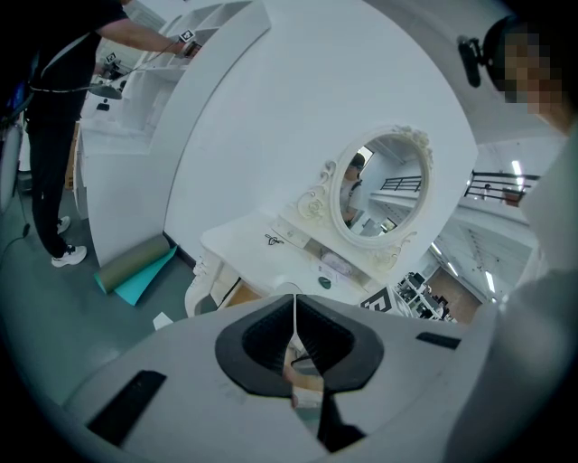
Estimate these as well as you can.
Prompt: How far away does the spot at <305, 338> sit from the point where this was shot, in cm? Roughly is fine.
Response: The distance from the camera to the spot at <305, 338> is 9 cm.

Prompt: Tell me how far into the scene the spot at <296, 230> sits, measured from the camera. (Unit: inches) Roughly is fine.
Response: In this image, the depth of the spot at <296, 230> is roughly 23 in.

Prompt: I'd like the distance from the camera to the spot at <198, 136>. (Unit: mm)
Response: From the viewpoint of this photo, the spot at <198, 136> is 676 mm away.

